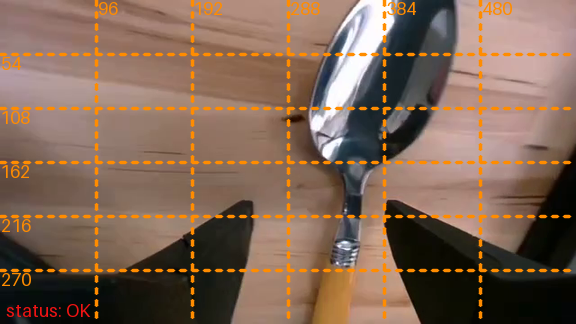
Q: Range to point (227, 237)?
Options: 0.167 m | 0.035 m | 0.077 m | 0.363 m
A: 0.077 m
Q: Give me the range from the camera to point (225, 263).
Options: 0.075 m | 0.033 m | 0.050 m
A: 0.075 m
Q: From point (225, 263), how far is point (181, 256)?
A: 0.015 m
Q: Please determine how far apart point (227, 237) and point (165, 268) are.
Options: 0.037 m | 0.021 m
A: 0.021 m
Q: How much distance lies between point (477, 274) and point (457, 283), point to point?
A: 0.007 m
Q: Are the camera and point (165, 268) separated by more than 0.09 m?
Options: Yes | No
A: No
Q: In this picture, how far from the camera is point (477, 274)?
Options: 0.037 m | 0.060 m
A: 0.060 m
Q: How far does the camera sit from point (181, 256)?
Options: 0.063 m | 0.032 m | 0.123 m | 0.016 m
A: 0.063 m
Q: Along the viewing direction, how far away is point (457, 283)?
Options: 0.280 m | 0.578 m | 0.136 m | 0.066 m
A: 0.066 m
